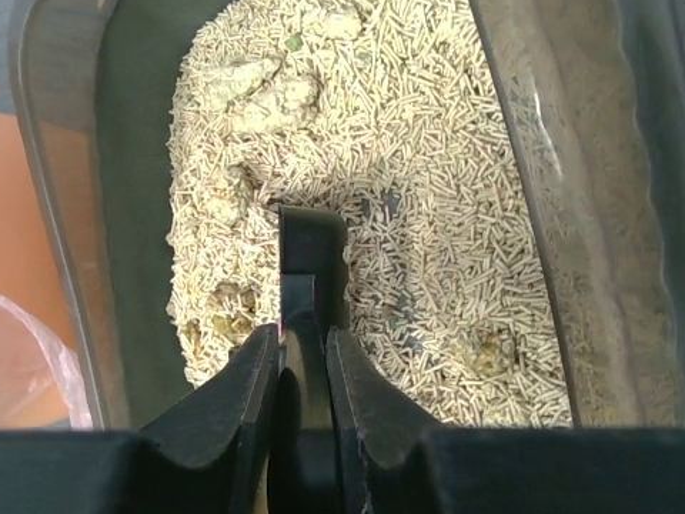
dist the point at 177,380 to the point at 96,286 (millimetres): 68
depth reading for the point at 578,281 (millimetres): 121
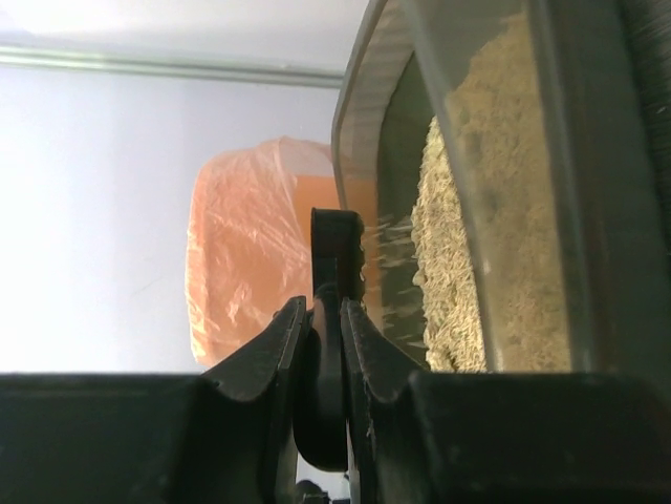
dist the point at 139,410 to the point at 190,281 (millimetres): 386
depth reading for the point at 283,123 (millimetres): 879
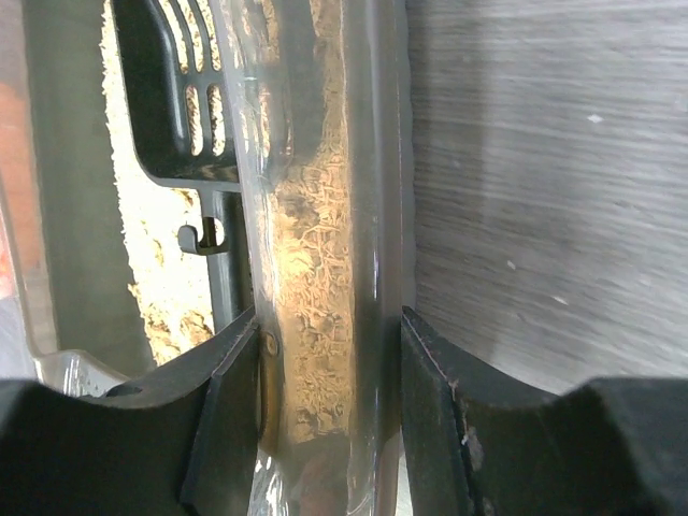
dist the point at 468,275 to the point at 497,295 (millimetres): 14
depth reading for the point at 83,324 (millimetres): 277
